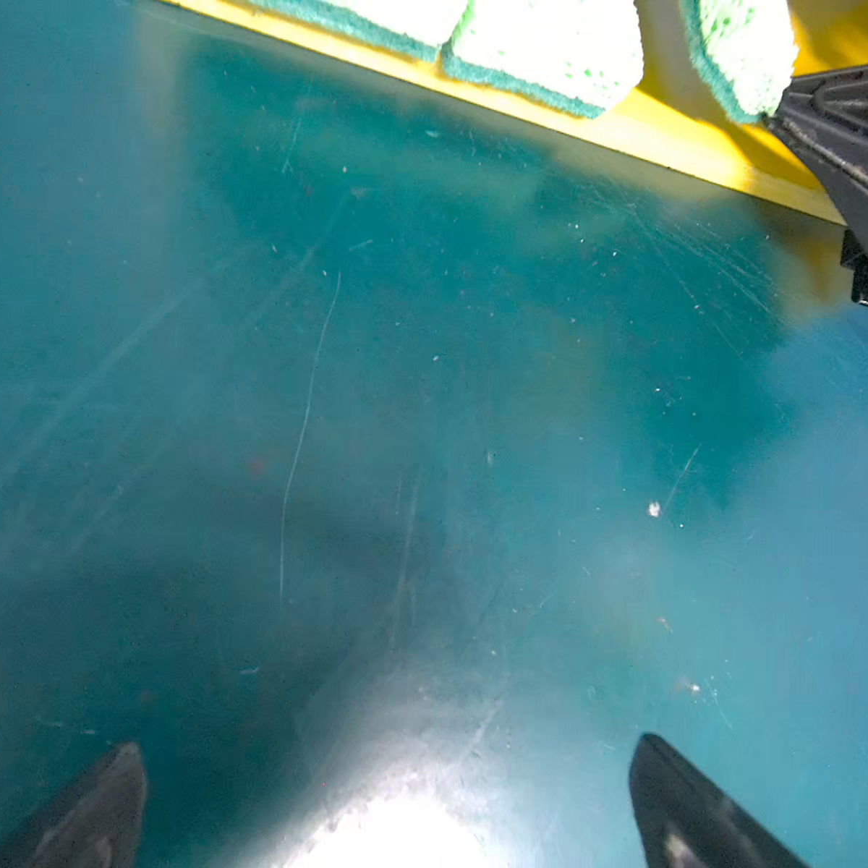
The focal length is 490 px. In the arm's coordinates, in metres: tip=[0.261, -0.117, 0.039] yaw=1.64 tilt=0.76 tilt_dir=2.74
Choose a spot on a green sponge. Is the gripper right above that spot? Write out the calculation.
Green sponge: pixel (740, 37)
Going straight down, the gripper lands at: (331, 707)
Gap right in the image ≈ 0.136 m
Gap up in the image ≈ 0.206 m
Image right, in the arm's axes = (cos(yaw), sin(yaw)) = (cos(1.64), sin(1.64)) = (-0.069, 0.998)
Image up, in the arm's axes = (-sin(yaw), cos(yaw)) = (-0.998, -0.069)
Move = gap right × image right + gap up × image up = 0.136 × (-0.069, 0.998) + 0.206 × (-0.998, -0.069) = (-0.215, 0.122) m
Target = tip + move = (0.261, -0.117) + (-0.215, 0.122) = (0.046, 0.005) m
Distance to move = √((-0.215)² + 0.122²) = 0.247 m
Lined up (within 0.02 m)? 0.247 ≥ 0.02, so no
